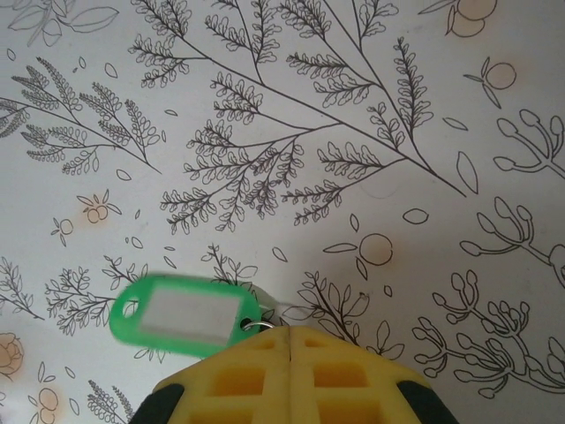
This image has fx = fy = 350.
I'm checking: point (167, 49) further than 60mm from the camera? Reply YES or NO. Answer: YES
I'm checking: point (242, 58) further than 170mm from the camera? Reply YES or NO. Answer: NO
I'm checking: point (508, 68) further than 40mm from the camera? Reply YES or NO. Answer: YES
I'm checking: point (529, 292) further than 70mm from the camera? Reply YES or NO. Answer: YES
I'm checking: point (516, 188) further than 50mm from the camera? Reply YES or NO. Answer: YES
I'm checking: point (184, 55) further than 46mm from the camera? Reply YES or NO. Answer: YES
